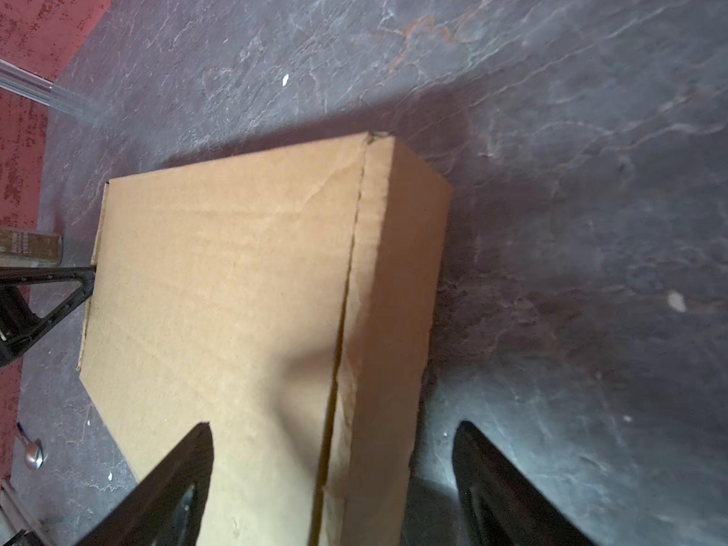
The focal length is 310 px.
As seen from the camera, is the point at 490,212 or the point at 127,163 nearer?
the point at 490,212

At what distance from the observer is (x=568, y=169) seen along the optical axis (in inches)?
5.21

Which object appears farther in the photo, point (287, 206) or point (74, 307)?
point (74, 307)

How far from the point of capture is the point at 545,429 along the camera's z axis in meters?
0.13

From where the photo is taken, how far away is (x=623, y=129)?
0.12 metres

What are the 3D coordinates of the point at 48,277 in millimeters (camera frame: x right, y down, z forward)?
(-253, 4, 221)

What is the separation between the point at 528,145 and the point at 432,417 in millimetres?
120

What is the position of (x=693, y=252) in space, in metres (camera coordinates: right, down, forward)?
(0.106, -0.007, 0.115)

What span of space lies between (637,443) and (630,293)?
4.7 centimetres

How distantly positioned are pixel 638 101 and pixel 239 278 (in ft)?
0.53

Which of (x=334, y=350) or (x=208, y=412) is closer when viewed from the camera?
(x=334, y=350)

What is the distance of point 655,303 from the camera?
4.66 inches

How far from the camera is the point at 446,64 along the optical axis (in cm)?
15.9

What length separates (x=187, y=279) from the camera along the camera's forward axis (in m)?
0.15

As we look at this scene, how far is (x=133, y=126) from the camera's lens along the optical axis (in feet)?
1.12

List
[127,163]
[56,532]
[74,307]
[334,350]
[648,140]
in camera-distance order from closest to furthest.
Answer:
[334,350]
[648,140]
[74,307]
[127,163]
[56,532]

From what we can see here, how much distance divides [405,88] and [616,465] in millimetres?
175

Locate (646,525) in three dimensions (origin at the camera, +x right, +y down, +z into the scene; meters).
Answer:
(0.091, 0.077, 0.116)

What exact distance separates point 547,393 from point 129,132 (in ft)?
1.53

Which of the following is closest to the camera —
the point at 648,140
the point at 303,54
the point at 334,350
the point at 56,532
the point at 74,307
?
the point at 334,350

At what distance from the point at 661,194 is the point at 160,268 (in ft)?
0.75

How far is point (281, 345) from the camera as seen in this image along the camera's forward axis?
0.365 ft

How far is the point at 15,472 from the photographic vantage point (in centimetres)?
47.5
